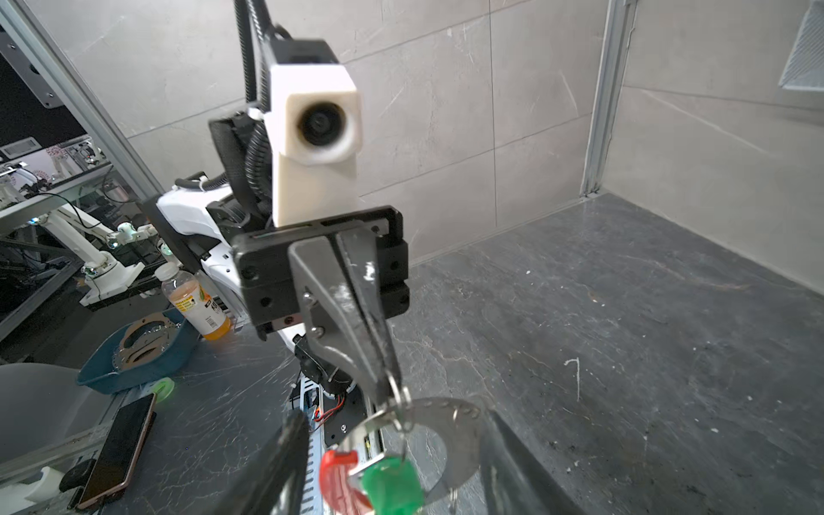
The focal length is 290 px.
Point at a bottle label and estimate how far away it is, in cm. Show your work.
Position in the image: (198, 306)
Opposite edges: (187, 295), (217, 328)
Apparent size = √((217 − 187)² + (328 − 295)²) = 45 px
True size ≈ 9.9 cm
Depth = focal length × true size / apparent size = 290 × 9.9 / 45 = 63.8 cm
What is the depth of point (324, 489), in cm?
13.4
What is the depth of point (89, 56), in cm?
47.0
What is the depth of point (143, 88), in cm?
50.5
